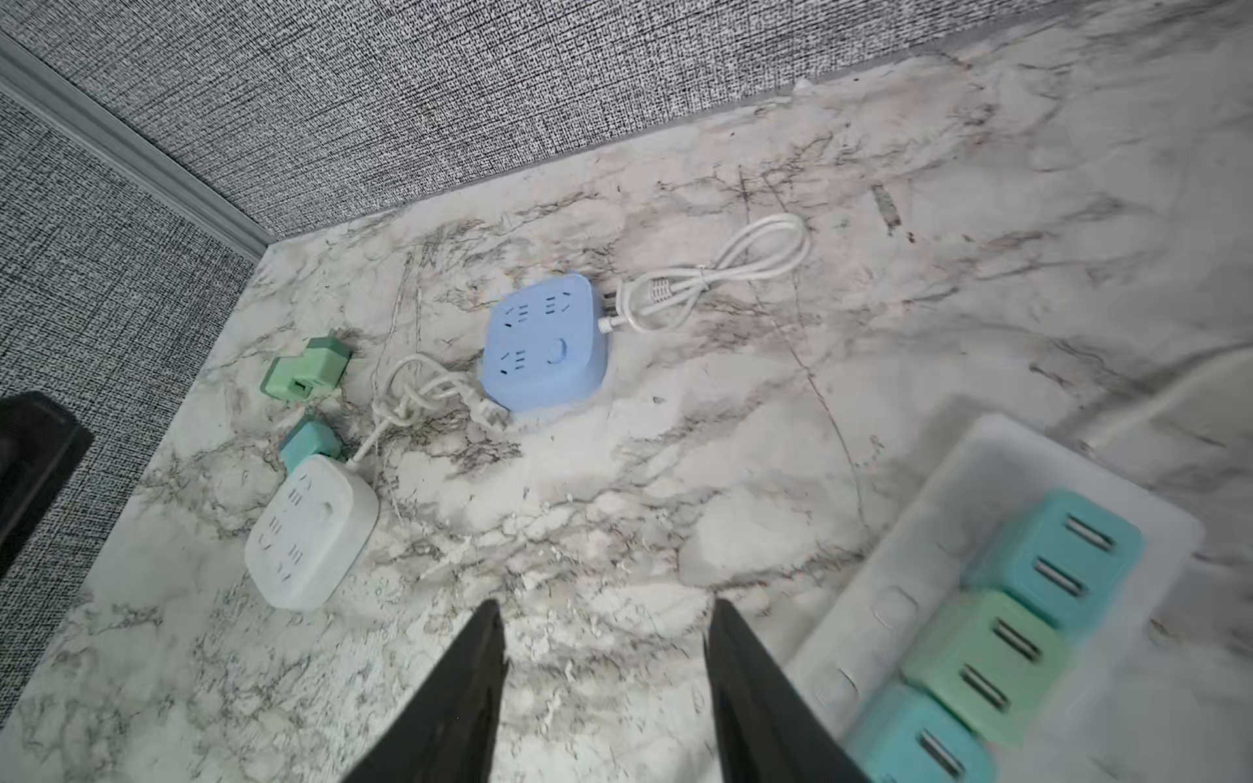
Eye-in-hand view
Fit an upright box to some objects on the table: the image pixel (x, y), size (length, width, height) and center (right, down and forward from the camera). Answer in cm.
1. blue power strip: [545, 346]; [10.1, 10.0, 3.3]; [-6.2, -3.4, 35.8] cm

